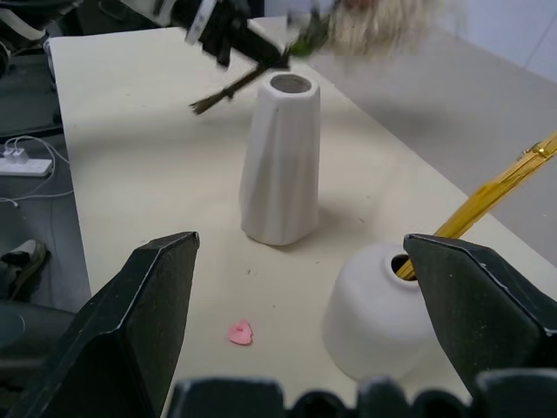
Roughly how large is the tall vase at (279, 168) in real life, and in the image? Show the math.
Physical size ≈ 14.4 cm
Endpoints: (277, 245), (283, 73)
Size in the image = √((283 - 277)² + (245 - 73)²) = 172 px
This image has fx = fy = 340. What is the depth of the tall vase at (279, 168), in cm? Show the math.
Distance from the camera = focal length × physical size / size in the image = 340 × 14.4 / 172 = 28.5 cm
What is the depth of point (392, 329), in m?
0.189
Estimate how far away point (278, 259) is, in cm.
30.9
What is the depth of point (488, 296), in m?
0.068
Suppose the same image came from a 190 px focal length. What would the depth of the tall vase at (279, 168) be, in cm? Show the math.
Distance from the camera = focal length × physical size / size in the image = 190 × 14.4 / 172 = 15.9 cm
